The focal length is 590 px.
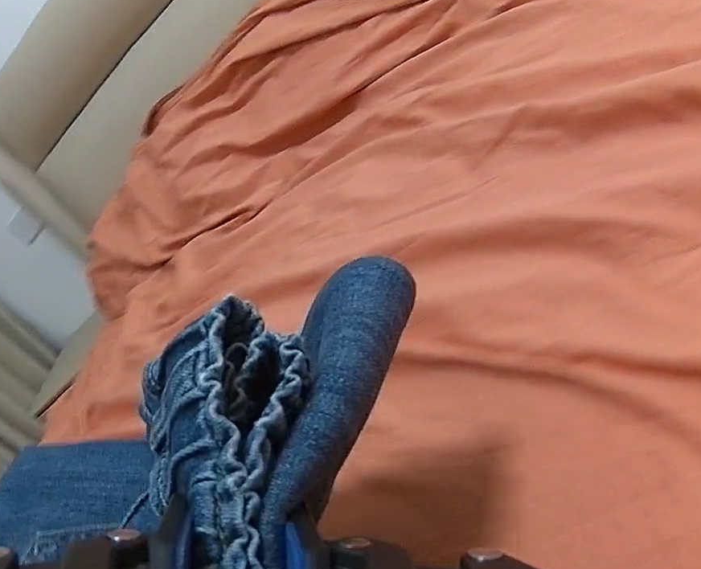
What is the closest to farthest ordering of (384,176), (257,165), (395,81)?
(384,176) → (395,81) → (257,165)

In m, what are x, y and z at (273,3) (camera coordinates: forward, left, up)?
(0.882, 0.104, 0.452)

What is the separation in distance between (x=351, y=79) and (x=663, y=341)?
2.082ft

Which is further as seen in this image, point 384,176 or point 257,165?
point 257,165

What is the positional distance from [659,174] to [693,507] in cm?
20.4

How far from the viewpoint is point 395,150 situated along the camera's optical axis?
0.626m

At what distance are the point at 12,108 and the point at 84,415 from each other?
0.946m

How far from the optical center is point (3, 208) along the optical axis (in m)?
1.530

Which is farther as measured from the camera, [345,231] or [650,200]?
[345,231]

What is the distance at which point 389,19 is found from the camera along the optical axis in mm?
788

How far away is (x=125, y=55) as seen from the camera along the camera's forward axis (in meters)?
1.195

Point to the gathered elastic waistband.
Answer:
(237, 413)

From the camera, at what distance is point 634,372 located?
0.262 meters

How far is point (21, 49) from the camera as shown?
1191 millimetres

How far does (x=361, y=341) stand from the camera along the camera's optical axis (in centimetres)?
16.1

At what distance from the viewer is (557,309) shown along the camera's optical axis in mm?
324

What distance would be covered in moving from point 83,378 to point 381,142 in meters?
0.638

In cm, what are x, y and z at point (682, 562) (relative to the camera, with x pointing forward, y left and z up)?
(18.5, -13.1, -9.7)
